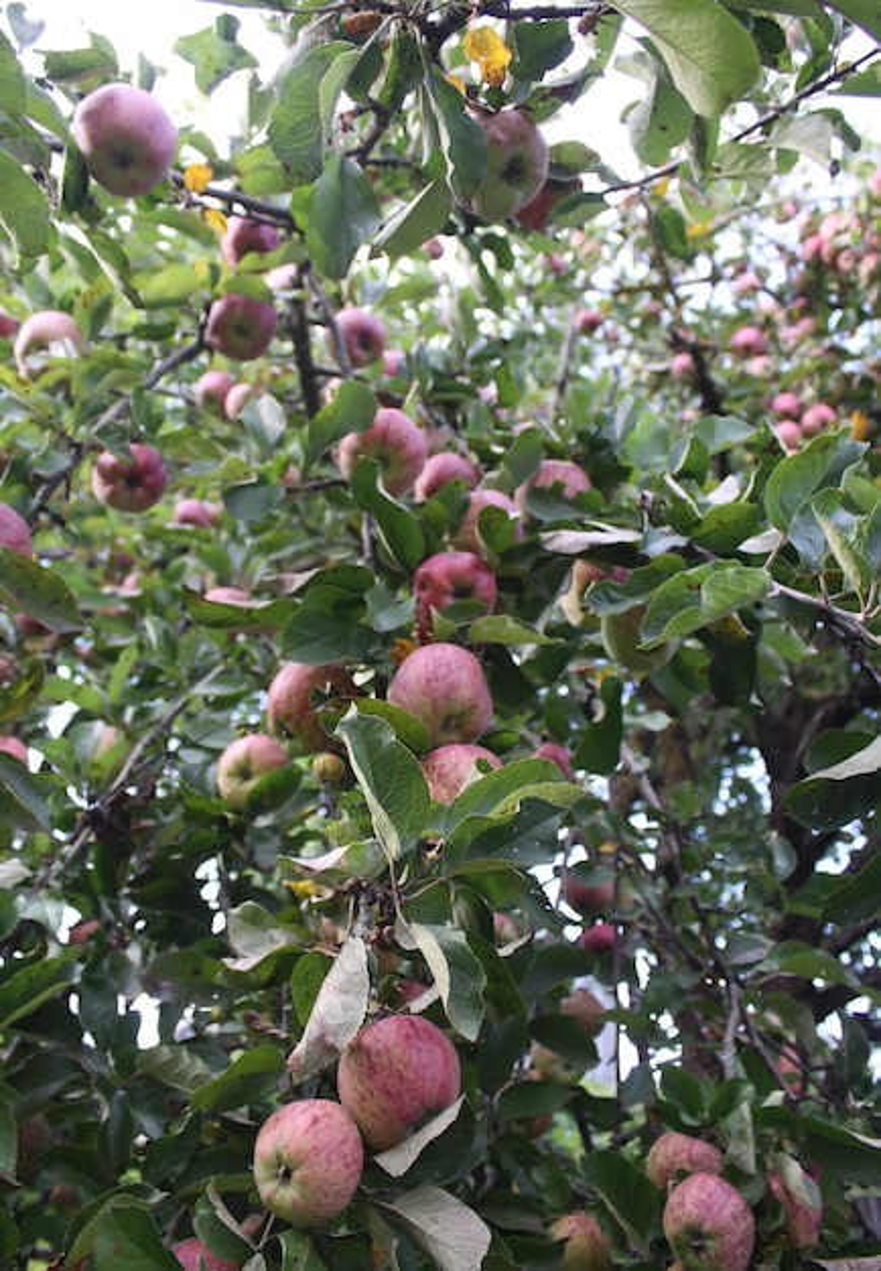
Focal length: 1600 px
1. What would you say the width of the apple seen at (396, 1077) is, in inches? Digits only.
2.8
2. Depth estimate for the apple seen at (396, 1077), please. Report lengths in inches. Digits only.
33.3
